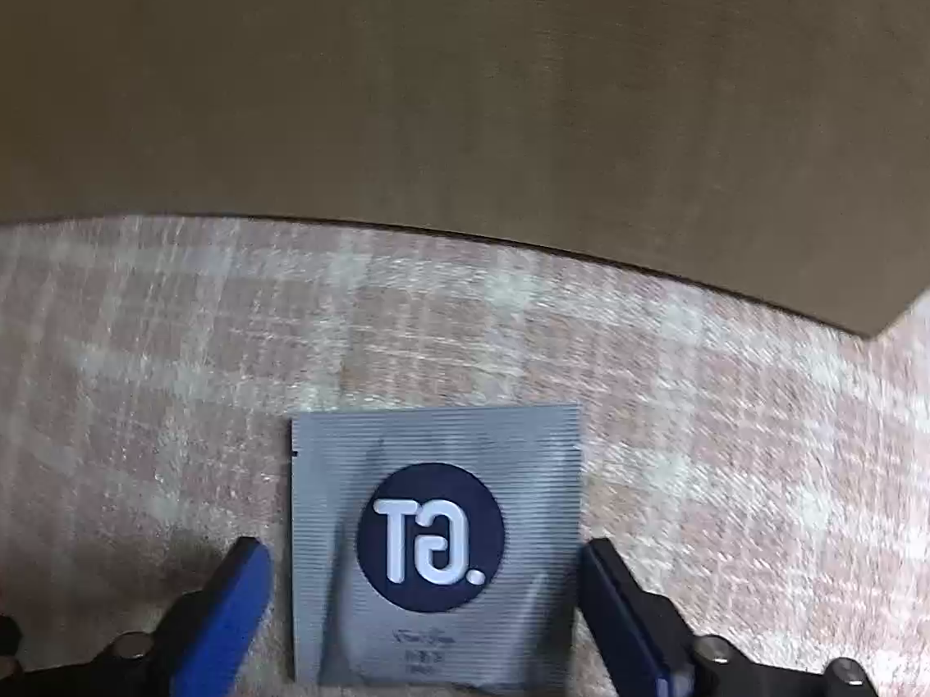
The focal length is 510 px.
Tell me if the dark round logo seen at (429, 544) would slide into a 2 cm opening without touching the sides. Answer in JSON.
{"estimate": false}
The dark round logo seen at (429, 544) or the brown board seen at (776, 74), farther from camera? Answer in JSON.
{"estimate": "dark round logo"}
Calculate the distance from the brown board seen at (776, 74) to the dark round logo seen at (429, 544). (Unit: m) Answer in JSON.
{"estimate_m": 0.130}
